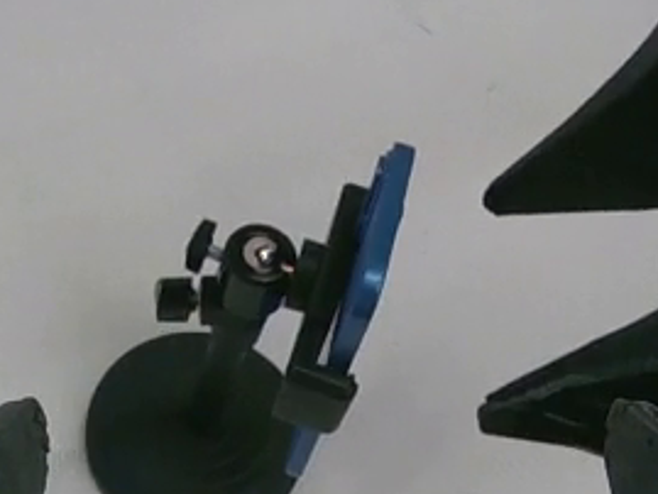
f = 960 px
range to the spot at pixel (355, 211) = 345 mm
point-to-point distance the spot at pixel (59, 213)–the spot at pixel (302, 99) = 182 mm
the spot at pixel (355, 211) to the spot at pixel (541, 324) dist = 278 mm
camera range to the spot at pixel (302, 99) = 648 mm
the spot at pixel (541, 324) depth (from camera) = 589 mm
camera range to the spot at pixel (519, 370) = 566 mm
